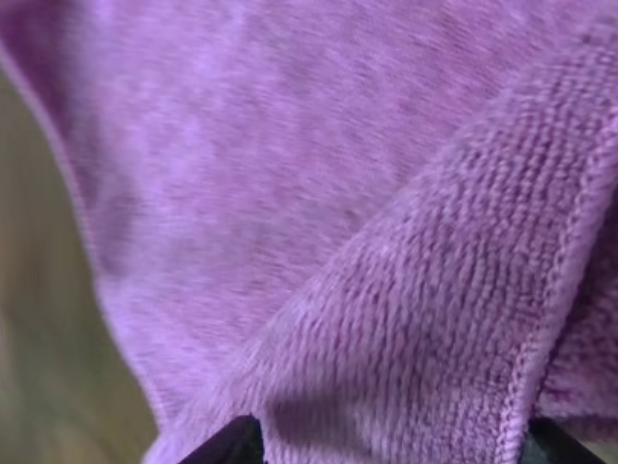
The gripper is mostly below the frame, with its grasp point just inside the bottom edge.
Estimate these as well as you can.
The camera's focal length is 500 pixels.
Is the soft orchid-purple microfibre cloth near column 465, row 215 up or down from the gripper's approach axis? up
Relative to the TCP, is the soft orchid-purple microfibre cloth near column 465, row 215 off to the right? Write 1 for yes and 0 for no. 1
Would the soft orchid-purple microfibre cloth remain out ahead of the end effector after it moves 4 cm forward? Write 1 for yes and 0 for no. 0
